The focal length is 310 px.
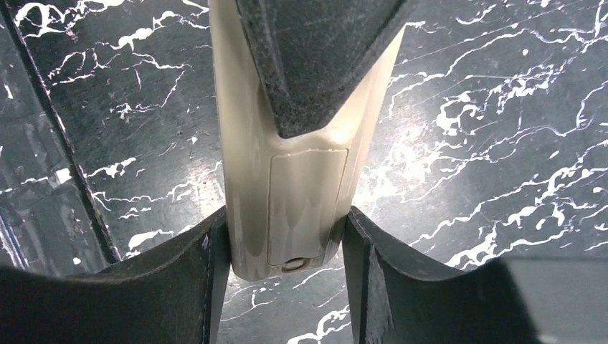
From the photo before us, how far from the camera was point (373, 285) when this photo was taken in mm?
85

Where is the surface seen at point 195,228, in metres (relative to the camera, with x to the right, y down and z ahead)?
(-0.038, 0.019, 0.109)

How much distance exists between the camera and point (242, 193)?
0.330 ft

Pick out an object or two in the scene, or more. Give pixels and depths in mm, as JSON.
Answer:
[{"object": "battery cover", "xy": [308, 204], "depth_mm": 105}, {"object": "remote control", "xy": [244, 143], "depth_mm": 87}]

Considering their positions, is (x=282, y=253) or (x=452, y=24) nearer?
(x=282, y=253)

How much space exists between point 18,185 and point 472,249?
408 mm

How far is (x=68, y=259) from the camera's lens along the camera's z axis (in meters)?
0.27

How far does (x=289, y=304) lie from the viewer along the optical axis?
284 millimetres

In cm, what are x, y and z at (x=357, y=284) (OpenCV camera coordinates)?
(1.8, 3.8, 10.8)

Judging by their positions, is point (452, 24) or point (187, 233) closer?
point (187, 233)

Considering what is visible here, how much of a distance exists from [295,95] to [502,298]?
0.05 metres

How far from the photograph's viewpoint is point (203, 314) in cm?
9.9

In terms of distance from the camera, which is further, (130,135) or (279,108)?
(130,135)

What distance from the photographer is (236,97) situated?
7.9 cm

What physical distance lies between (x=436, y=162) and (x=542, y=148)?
0.11 m

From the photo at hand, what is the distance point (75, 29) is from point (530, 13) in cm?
40.4

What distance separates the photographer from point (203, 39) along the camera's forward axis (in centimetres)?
26.3

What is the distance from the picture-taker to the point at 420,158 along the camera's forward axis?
0.29 meters
